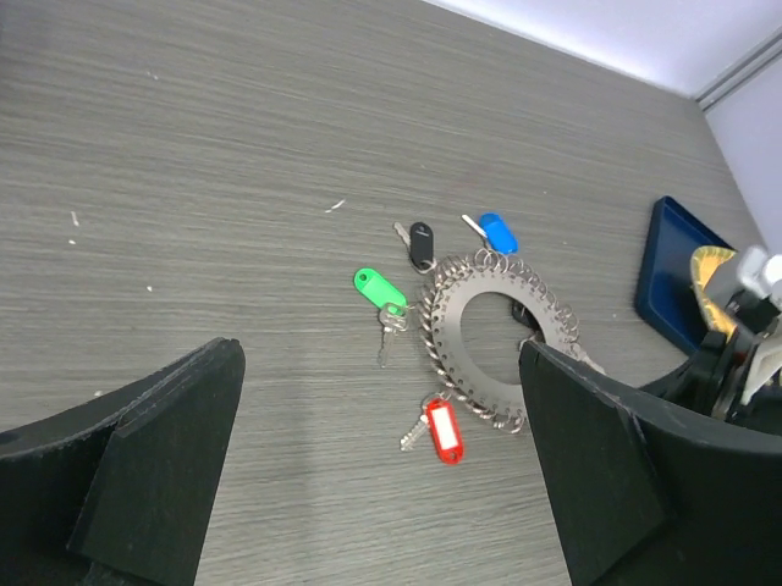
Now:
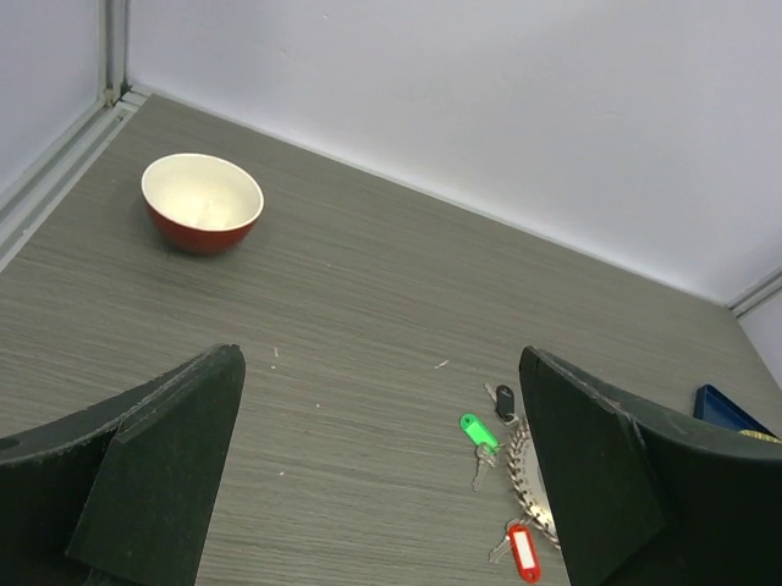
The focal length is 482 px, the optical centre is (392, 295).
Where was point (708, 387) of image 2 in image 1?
[666, 199]
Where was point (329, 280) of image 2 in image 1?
[157, 100]
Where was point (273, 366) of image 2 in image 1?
[71, 241]
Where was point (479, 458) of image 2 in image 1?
[384, 324]
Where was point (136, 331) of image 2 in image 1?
out of view
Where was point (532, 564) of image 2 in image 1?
[453, 443]
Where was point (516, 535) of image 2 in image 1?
[435, 412]
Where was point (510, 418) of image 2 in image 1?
[426, 265]
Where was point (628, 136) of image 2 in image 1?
out of view
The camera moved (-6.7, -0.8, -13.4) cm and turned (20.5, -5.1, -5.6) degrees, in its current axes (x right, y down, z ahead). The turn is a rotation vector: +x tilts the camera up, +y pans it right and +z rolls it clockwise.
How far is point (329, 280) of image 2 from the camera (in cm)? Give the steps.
Match in image 1: (157, 100)
Lens distortion: small
Without the rotation = (157, 100) rotated by (-20.5, 5.1, 5.6) degrees = (234, 268)
Disparity in x = 234 - 329 = -95 px
Pixels from centre = 234 - 392 = -158 px
Depth = (focal length · move right - pixels from centre · move ahead) / disparity = (482 · (-6.7) - (-158) · (-13.4)) / (-95) = (-3229.4 - 2117.2) / (-95) = -5346.6 / (-95) = 56.3 cm
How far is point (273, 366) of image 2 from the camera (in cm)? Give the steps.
Match in image 1: (71, 241)
Lens distortion: small
Without the rotation = (71, 241) rotated by (-20.5, 5.1, 5.6) degrees = (124, 386)
Disparity in x = 124 - 273 = -149 px
Pixels from centre = 124 - 392 = -268 px
Depth = (focal length · move right - pixels from centre · move ahead) / disparity = (482 · (-6.7) - (-268) · (-13.4)) / (-149) = (-3229.4 - 3591.2) / (-149) = -6820.6 / (-149) = 45.8 cm
